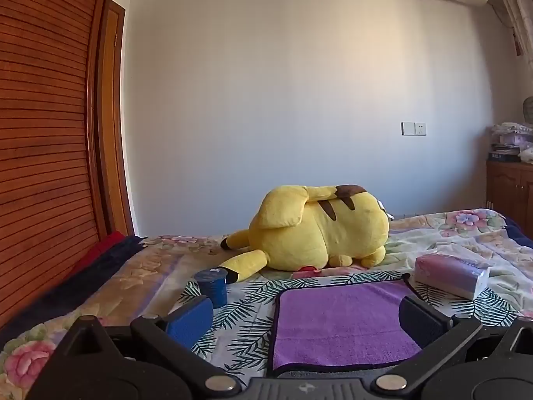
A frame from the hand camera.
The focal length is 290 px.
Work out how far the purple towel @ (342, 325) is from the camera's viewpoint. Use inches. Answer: 18.0 inches
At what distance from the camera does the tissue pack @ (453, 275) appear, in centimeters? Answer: 51.8 centimeters
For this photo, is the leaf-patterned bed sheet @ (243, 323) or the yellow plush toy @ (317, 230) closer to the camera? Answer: The leaf-patterned bed sheet
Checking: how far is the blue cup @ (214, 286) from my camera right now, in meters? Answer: 0.520 meters
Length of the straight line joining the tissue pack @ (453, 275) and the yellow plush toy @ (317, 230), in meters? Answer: 0.353 meters
